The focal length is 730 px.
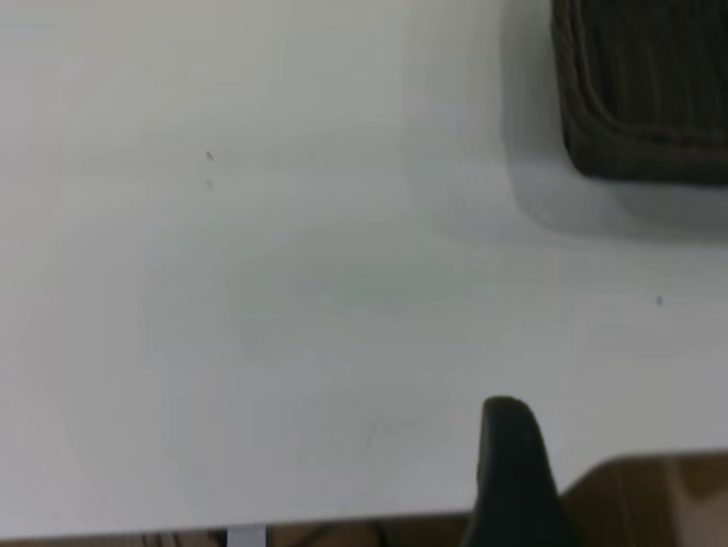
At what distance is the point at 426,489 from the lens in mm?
413

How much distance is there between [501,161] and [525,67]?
0.085m

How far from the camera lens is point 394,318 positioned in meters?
0.460

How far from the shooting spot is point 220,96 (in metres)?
0.535

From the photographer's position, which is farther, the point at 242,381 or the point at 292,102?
the point at 292,102

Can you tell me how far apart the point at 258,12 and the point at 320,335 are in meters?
0.271

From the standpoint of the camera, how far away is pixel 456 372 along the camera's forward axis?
1.462 ft

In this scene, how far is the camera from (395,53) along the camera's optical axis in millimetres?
553

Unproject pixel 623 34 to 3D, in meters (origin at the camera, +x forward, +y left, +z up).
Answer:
(0.537, -0.189, 0.174)

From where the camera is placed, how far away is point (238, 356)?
1.462 ft

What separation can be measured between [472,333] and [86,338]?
0.236m

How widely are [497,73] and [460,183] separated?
100 mm

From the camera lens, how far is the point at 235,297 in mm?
463

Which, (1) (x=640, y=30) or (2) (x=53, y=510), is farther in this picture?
(1) (x=640, y=30)

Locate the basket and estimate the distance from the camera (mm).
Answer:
[654,96], 512 mm

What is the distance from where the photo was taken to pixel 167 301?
1.511ft

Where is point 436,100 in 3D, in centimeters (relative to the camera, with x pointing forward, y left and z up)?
(53.6, -5.3, 12.6)

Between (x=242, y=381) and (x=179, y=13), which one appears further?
(x=179, y=13)
